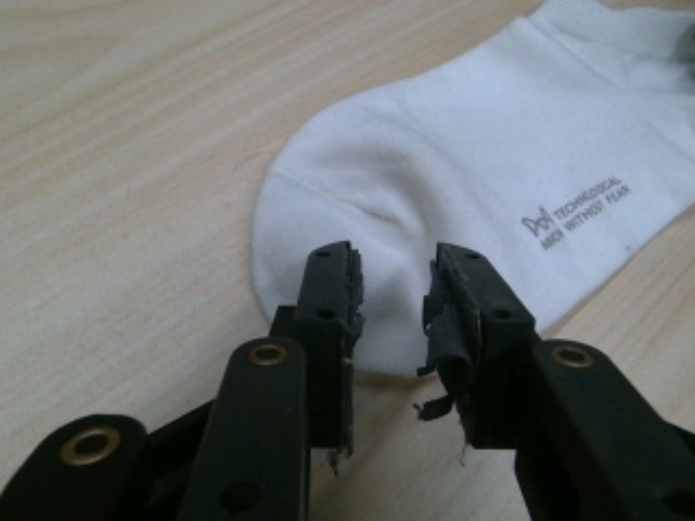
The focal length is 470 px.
straight-line distance point (411, 294) to point (142, 400) (millimetres): 61
straight-line distance point (296, 176) to point (226, 296) (millimetres): 34
straight-line distance point (374, 107) to point (187, 443) (millimetres): 102
sensor-to-point (142, 400) distance (millimetres): 100
viewer distance to point (411, 294) (millimetres): 99
range to point (296, 176) (millimetres): 118
distant one of point (187, 443), point (226, 296): point (226, 296)
point (374, 107) depth estimate (millimetres): 134
